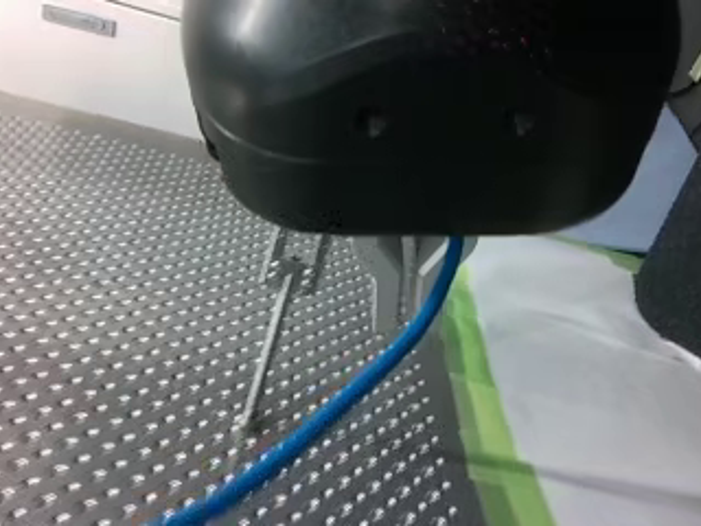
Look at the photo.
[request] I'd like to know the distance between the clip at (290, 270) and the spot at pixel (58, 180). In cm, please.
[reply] 35.6 cm
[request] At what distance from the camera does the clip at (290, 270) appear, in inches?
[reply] 14.5 in
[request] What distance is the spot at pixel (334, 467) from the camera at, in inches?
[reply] 16.2 in
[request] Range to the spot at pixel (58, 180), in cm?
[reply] 62.3 cm
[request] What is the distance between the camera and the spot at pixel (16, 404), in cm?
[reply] 38.4 cm
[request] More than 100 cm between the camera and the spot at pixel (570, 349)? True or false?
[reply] False
